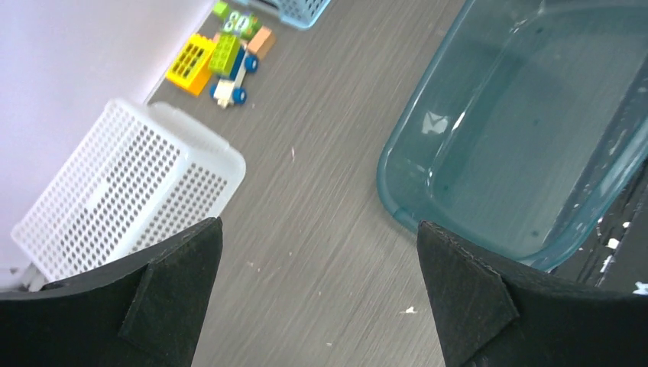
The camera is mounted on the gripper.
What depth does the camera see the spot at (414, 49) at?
~536 millimetres

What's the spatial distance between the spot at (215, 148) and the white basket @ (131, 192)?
~141 millimetres

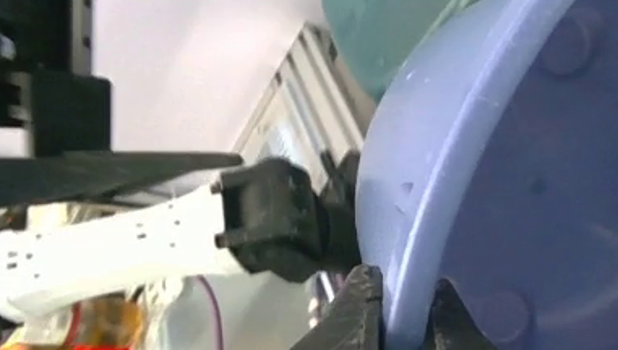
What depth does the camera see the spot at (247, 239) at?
~542 millimetres

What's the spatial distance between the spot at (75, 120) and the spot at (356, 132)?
~381 millimetres

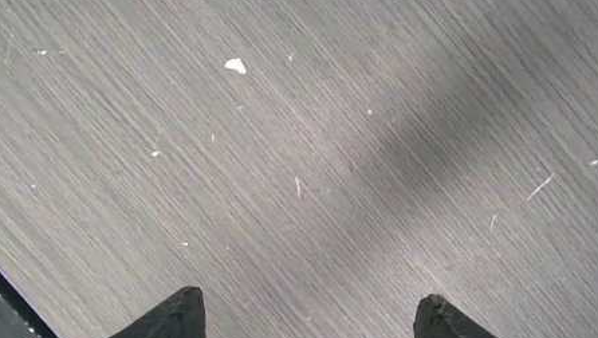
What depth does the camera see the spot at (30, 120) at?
~319 millimetres

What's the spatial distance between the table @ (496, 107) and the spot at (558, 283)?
~88 millimetres

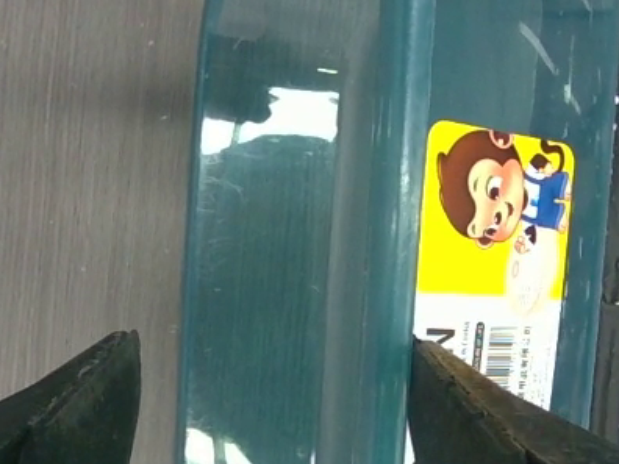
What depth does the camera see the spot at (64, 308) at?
~381 millimetres

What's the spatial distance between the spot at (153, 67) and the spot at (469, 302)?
~288 millimetres

